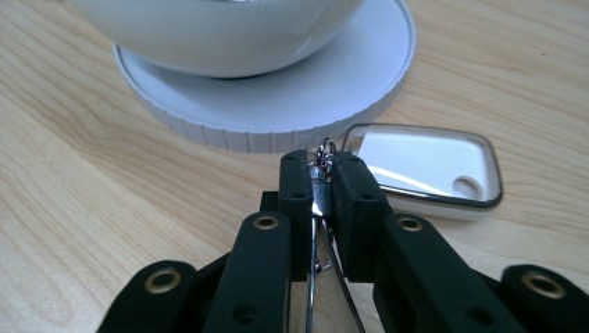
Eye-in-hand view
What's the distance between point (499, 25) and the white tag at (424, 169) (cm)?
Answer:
14.5 centimeters
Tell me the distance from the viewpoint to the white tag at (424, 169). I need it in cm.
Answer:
12.8 centimeters
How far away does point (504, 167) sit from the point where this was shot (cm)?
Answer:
14.4 centimeters
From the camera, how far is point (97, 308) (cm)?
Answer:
10.8 centimeters
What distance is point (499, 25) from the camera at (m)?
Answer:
0.200 meters
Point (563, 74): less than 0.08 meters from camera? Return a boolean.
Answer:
false
